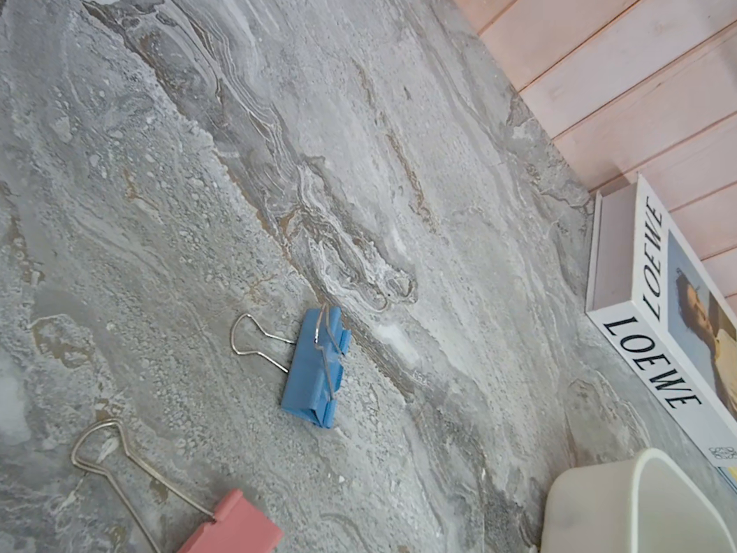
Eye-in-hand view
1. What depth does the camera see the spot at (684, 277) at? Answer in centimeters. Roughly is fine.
51 centimeters.
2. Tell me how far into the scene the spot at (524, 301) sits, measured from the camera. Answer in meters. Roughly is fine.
0.38 meters.
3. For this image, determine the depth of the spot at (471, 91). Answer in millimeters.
426 millimeters.
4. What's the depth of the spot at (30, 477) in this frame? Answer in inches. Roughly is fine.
6 inches.
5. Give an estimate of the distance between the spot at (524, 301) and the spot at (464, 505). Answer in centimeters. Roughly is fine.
16 centimeters.
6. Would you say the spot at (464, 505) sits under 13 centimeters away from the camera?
No.
